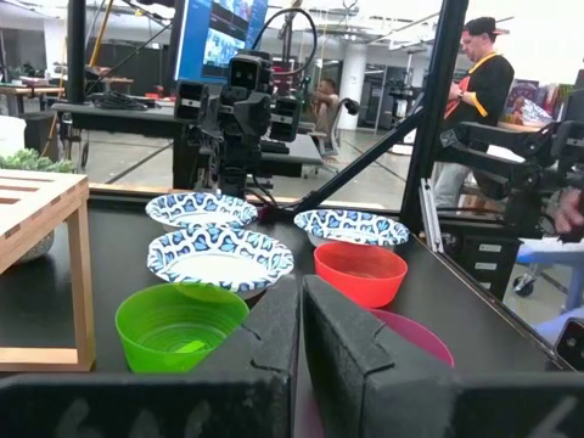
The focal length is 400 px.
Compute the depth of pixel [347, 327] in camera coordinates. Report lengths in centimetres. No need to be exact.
7 cm

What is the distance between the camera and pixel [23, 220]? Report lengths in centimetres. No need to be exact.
20 cm

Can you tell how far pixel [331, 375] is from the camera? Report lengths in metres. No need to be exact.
0.08 m

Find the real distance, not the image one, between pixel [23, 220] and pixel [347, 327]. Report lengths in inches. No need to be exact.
8 in

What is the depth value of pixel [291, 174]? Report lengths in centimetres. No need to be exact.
123 cm

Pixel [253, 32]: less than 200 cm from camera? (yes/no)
yes

